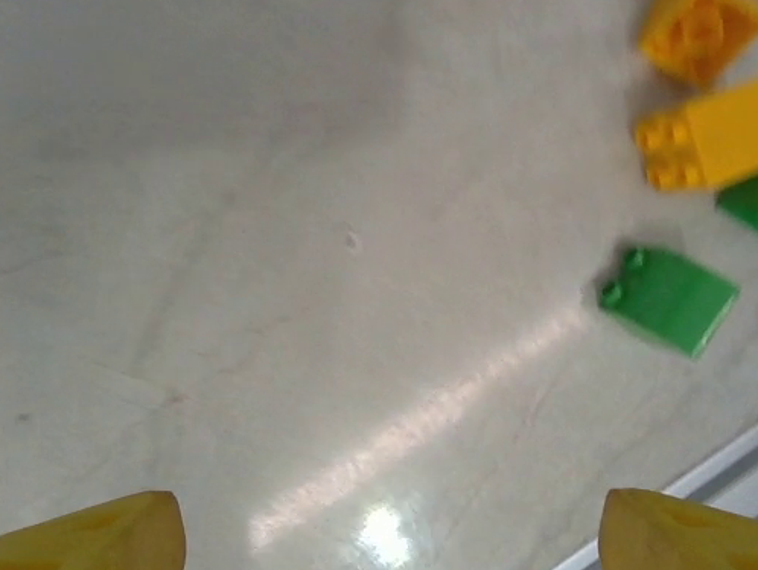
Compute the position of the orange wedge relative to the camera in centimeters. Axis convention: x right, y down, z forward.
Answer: 11.4, -10.2, 21.5
